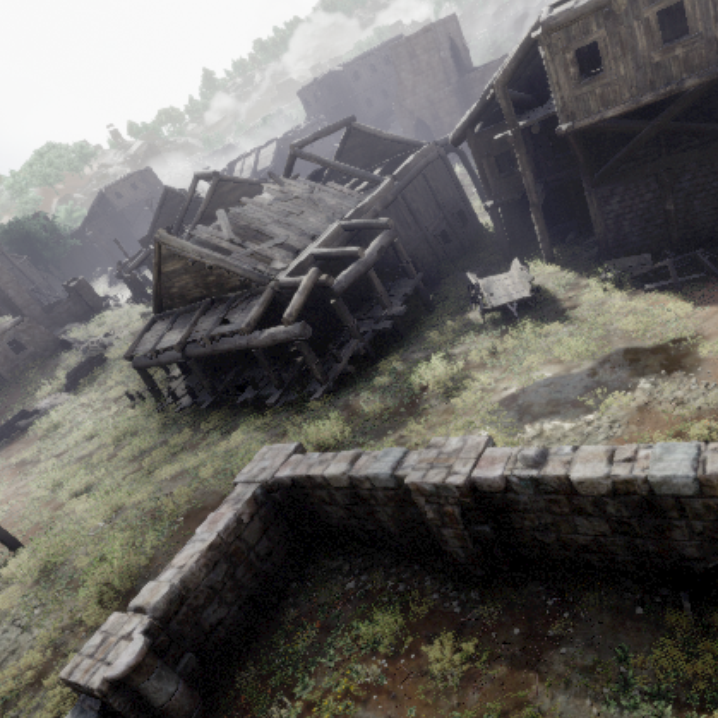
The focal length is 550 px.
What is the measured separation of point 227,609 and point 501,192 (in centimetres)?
2039

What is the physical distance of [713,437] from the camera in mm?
10559

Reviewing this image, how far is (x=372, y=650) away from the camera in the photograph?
9658 mm

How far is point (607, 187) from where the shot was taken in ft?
65.4

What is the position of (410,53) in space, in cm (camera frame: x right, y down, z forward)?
(464, -2514, 4741)

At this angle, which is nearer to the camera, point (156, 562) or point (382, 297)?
point (156, 562)

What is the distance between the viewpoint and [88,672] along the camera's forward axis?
9.54 meters

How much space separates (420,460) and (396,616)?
117 inches

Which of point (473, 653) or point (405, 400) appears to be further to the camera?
point (405, 400)

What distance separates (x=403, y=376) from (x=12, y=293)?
38304mm

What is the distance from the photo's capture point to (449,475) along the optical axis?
930 centimetres

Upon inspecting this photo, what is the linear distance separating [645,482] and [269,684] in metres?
7.56

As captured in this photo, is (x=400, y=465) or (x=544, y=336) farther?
(x=544, y=336)

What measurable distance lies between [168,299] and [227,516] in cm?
1687

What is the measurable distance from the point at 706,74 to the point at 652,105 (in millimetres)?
2833

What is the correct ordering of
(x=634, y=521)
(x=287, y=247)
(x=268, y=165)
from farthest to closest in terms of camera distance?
(x=268, y=165) > (x=287, y=247) > (x=634, y=521)

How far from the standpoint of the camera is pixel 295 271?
22214 mm

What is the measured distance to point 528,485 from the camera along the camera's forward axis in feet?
28.2

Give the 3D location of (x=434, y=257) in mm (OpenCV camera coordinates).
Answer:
(4077, -5175, 28628)

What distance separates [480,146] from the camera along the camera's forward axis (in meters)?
23.9

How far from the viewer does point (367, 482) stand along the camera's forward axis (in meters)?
10.8

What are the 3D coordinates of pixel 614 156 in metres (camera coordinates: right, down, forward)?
(9.03, -7.06, 18.83)

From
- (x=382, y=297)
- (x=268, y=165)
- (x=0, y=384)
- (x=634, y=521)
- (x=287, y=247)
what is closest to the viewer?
(x=634, y=521)
